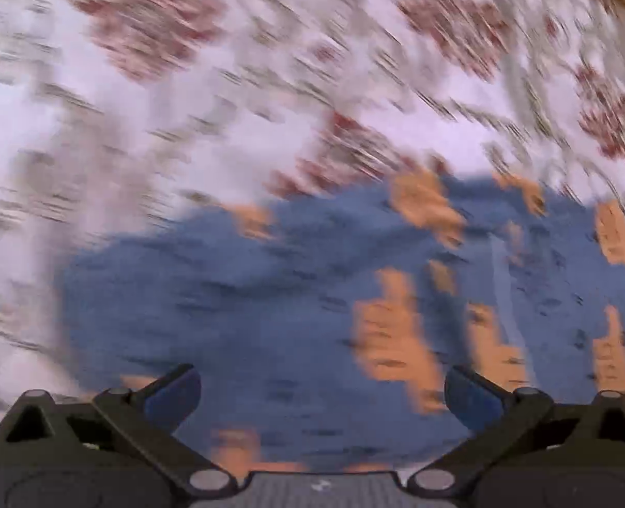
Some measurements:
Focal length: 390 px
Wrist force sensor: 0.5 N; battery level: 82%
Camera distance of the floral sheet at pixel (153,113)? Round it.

11 inches

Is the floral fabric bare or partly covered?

Partly covered

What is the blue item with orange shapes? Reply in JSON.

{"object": "cloth"}

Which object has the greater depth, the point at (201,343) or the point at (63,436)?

the point at (201,343)

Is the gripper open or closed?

The gripper is open.

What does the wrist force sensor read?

The wrist force sensor reads 0.5 N.

